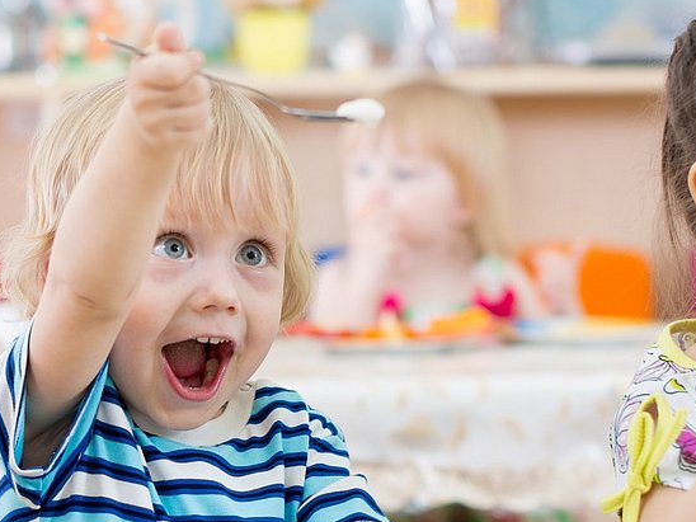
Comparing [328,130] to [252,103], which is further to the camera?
[328,130]

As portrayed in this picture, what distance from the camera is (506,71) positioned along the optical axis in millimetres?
3753

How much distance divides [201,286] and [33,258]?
0.13 metres

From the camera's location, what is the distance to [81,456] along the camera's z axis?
1.09 m

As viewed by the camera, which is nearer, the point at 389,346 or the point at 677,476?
the point at 677,476

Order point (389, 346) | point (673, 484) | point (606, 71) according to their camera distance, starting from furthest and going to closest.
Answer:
point (606, 71) → point (389, 346) → point (673, 484)

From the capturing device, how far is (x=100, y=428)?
110 cm

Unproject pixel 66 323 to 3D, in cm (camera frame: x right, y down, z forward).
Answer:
(-17, 4, 98)

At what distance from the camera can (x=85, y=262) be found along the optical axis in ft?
3.11

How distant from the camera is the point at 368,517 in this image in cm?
114

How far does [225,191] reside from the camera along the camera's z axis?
3.58ft

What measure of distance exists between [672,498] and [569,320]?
60.2 inches

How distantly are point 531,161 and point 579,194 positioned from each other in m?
0.14

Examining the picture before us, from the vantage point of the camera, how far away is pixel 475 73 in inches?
147

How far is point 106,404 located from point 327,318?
5.57ft

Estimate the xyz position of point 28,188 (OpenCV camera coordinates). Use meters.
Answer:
(-0.23, -0.05, 1.18)

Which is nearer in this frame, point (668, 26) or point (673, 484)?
point (673, 484)

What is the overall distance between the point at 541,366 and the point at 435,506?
0.23 metres

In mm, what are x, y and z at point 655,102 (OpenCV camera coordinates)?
(242, -125, 1331)

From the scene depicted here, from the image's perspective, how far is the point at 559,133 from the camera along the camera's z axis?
3972mm

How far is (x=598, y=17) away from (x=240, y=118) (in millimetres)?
3101

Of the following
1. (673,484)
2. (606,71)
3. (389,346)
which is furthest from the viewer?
(606,71)

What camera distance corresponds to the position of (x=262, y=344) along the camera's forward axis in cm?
112
